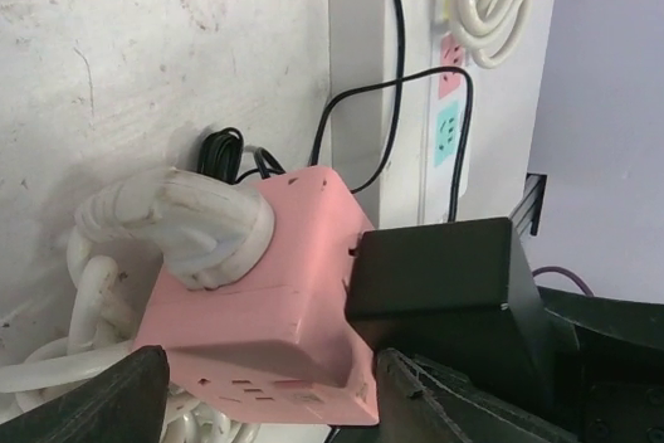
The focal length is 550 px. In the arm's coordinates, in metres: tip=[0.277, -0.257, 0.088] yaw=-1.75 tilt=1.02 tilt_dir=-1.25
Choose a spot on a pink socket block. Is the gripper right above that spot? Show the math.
Pink socket block: at (271, 358)
Going straight down, the gripper lands at: (270, 356)
Gap right in the picture ≈ -0.004 m
Gap up in the picture ≈ 0.003 m
Picture right, in the arm's axes = (cos(yaw), sin(yaw)) = (cos(-1.75), sin(-1.75)) = (-0.178, -0.984)
Picture up, in the arm's axes = (-sin(yaw), cos(yaw)) = (0.984, -0.178)
Move = gap right × picture right + gap up × picture up = -0.004 × (-0.178, -0.984) + 0.003 × (0.984, -0.178) = (0.004, 0.003) m
Goal = tip + move = (0.277, -0.257) + (0.004, 0.003) = (0.281, -0.254) m
Length of the move = √(0.004² + 0.003²) = 0.005 m
Lined up (within 0.02 m)? 0.005 < 0.02, so yes
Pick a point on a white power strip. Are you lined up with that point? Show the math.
White power strip: at (404, 203)
Going straight down, the gripper lands at: (270, 356)
Gap right in the picture ≈ 0.190 m
Gap up in the picture ≈ -0.012 m (measured in the arm's xy plane; from this camera angle, the point appears above the landing spot)
Picture right, in the arm's axes = (cos(yaw), sin(yaw)) = (cos(-1.75), sin(-1.75)) = (-0.178, -0.984)
Picture up, in the arm's axes = (-sin(yaw), cos(yaw)) = (0.984, -0.178)
Move = gap right × picture right + gap up × picture up = 0.190 × (-0.178, -0.984) + (-0.012) × (0.984, -0.178) = (-0.046, -0.185) m
Goal = tip + move = (0.277, -0.257) + (-0.046, -0.185) = (0.231, -0.442) m
Length of the move = √((-0.046)² + (-0.185)²) = 0.191 m
Lined up (within 0.02 m)? 0.191 ≥ 0.02, so no
